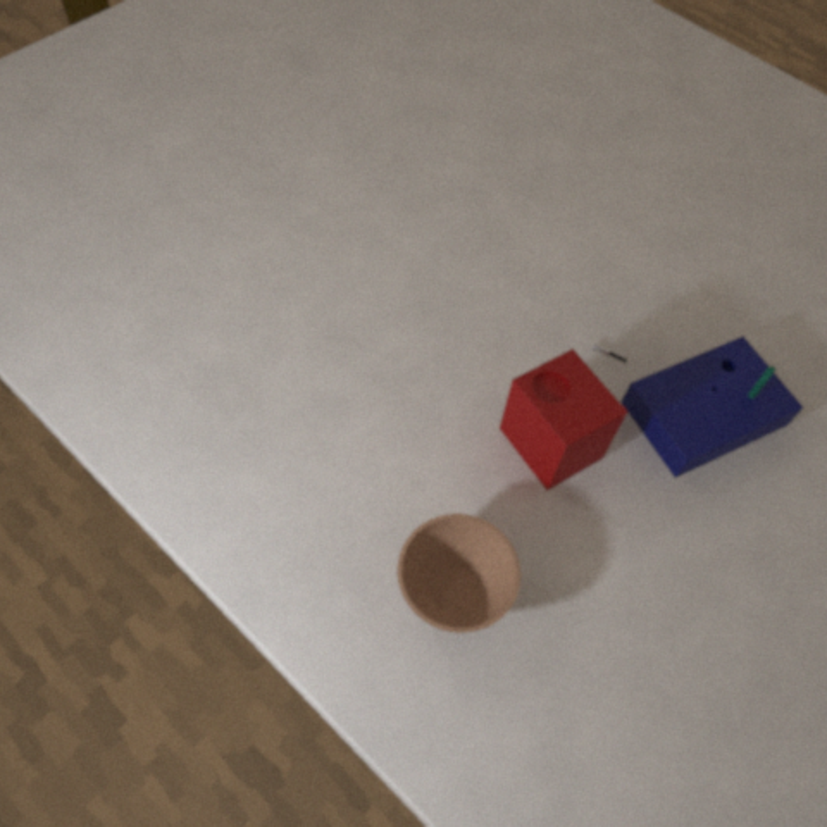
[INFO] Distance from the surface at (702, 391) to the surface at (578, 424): 0.15 m
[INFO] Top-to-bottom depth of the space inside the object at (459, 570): 0.04 m
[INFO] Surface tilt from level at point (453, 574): 2 deg
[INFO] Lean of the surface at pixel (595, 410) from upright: 90 deg
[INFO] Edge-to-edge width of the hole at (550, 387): 0.03 m
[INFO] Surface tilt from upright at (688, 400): 90 deg
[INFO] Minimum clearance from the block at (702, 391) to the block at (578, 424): 0.05 m
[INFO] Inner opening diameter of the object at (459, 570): 0.08 m
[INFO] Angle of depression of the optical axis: 59 deg
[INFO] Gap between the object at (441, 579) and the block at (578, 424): 0.07 m
